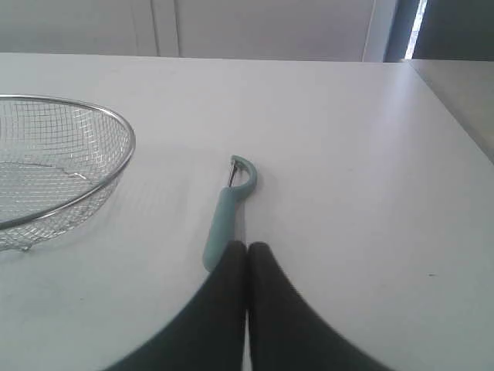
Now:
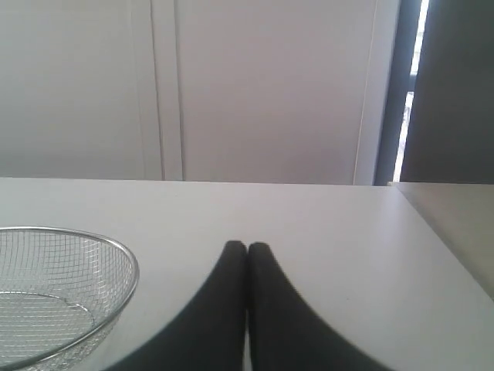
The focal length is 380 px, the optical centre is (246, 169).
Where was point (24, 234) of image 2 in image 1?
[10, 103]
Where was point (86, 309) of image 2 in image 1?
[84, 177]
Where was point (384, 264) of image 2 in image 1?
[390, 140]
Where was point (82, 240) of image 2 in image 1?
[73, 109]
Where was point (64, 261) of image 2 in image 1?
[57, 131]
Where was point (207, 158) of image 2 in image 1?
[204, 34]
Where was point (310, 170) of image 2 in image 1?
[316, 50]
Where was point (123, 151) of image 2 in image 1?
[113, 26]
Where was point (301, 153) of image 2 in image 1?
[308, 30]
